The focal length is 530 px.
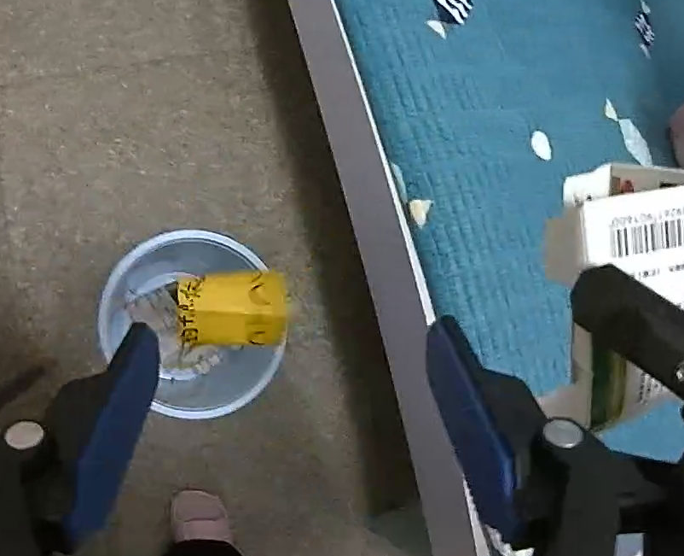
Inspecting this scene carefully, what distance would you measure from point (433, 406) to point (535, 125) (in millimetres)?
414

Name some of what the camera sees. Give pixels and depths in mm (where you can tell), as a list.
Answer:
- teal cover (500,37): 702 mm
- yellow wrapper (233,307): 688 mm
- light blue trash bin (229,381)

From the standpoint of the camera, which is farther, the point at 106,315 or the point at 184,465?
the point at 184,465

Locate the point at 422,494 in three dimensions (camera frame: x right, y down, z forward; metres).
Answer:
(0.123, 0.323, 0.727)

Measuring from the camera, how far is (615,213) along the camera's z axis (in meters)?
0.127

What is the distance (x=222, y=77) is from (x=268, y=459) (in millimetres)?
743

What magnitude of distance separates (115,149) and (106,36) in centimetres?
24.7

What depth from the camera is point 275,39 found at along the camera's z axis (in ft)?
3.339

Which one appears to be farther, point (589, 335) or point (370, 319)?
point (370, 319)

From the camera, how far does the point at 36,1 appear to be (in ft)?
2.704

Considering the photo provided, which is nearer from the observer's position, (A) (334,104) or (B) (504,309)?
(B) (504,309)

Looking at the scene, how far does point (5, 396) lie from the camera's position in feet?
1.881

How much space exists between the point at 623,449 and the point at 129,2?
4.000 feet

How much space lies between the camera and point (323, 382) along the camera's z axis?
0.984 meters

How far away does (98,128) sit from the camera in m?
0.865

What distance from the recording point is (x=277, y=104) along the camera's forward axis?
1004 millimetres

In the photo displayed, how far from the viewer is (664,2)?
958 mm

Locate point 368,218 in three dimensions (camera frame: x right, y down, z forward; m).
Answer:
(0.036, -0.079, 0.697)
